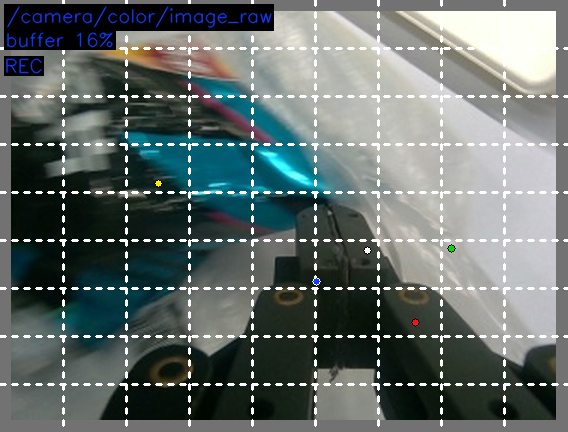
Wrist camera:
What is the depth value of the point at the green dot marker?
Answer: Roughly 186 millimetres.
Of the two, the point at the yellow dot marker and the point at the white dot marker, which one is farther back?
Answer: I'd go with the point at the yellow dot marker.
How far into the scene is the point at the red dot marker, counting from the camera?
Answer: The point at the red dot marker sits about 63 millimetres away.
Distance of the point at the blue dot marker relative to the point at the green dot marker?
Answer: I'd say 132 millimetres.
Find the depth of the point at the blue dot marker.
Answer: Maybe 81 millimetres.
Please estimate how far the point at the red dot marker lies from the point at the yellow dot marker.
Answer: I'd say 85 millimetres.
